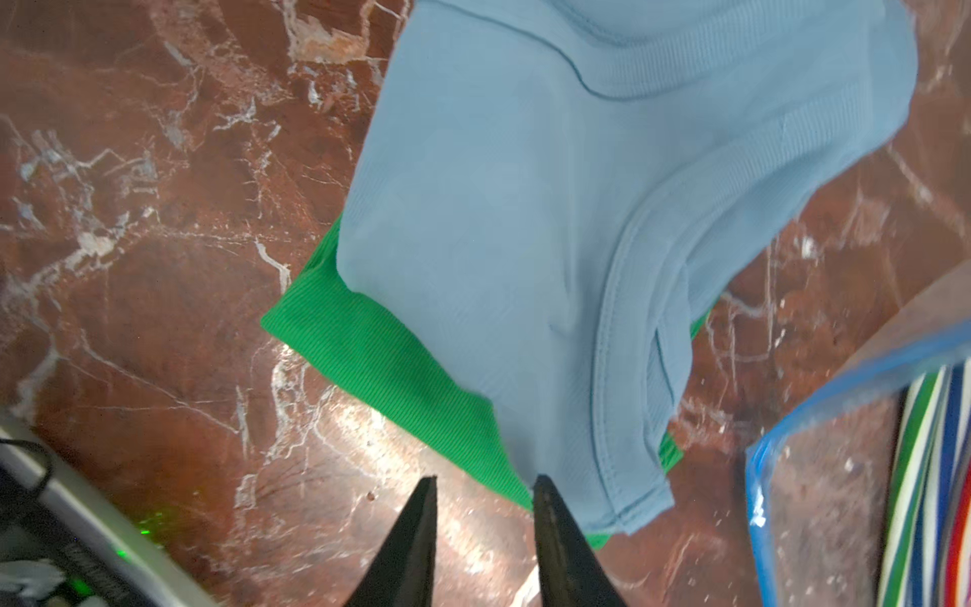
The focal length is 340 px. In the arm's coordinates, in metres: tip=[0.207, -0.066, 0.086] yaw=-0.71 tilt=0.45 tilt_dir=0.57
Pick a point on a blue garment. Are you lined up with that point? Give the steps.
Blue garment: at (598, 148)
Spot straight below the gripper: (465, 414)
Gap right in the image ≈ 0.054 m
Gap up in the image ≈ 0.107 m
Image right, in the arm's axes = (cos(yaw), sin(yaw)) = (cos(-0.71), sin(-0.71)) = (0.758, -0.652)
Image up, in the arm's axes = (-sin(yaw), cos(yaw)) = (0.652, 0.758)
Move = gap right × image right + gap up × image up = 0.054 × (0.758, -0.652) + 0.107 × (0.652, 0.758) = (0.111, 0.046) m
New position = tip + move = (0.207, -0.066) + (0.111, 0.046) = (0.318, -0.020) m
Length of the move = √(0.111² + 0.046²) = 0.120 m
Lined up (within 0.02 m)? 0.120 ≥ 0.02, so no
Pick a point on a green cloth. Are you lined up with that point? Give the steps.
Green cloth: at (335, 325)
Spot straight below the gripper: (465, 414)
Gap right in the image ≈ -0.056 m
Gap up in the image ≈ 0.039 m
Image right, in the arm's axes = (cos(yaw), sin(yaw)) = (cos(-0.71), sin(-0.71)) = (0.758, -0.652)
Image up, in the arm's axes = (-sin(yaw), cos(yaw)) = (0.652, 0.758)
Move = gap right × image right + gap up × image up = -0.056 × (0.758, -0.652) + 0.039 × (0.652, 0.758) = (-0.017, 0.066) m
New position = tip + move = (0.207, -0.066) + (-0.017, 0.066) = (0.190, 0.000) m
Length of the move = √((-0.017)² + 0.066²) = 0.068 m
Lined up (within 0.02 m)? 0.068 ≥ 0.02, so no
